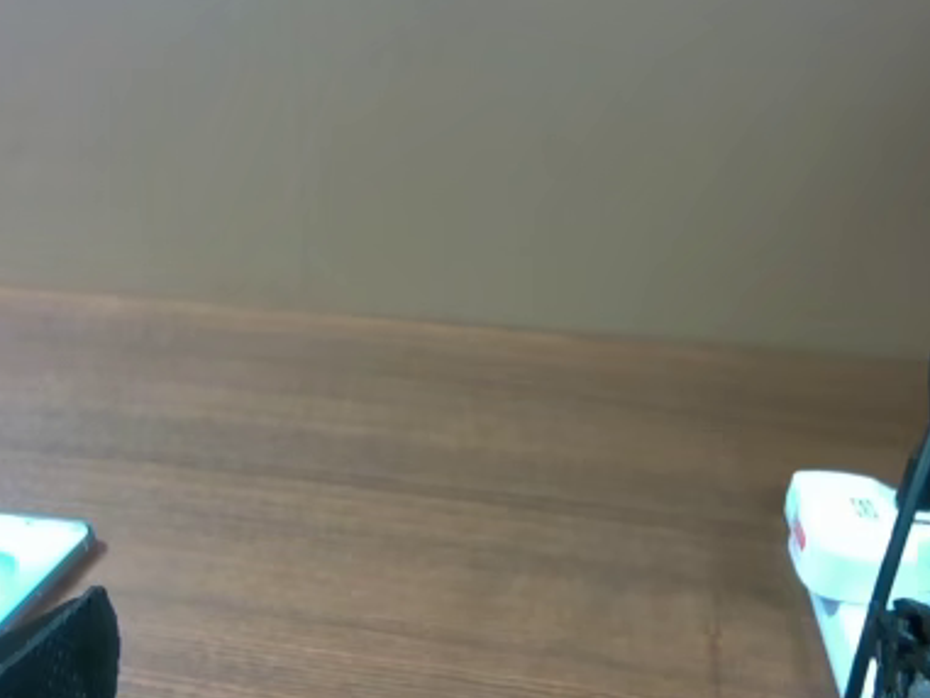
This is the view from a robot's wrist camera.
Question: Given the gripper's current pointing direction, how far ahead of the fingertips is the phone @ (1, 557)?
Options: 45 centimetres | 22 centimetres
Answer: 22 centimetres

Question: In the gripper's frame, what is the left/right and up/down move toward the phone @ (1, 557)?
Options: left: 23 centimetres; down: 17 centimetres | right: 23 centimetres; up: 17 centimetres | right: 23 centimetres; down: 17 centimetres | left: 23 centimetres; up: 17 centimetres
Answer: left: 23 centimetres; down: 17 centimetres

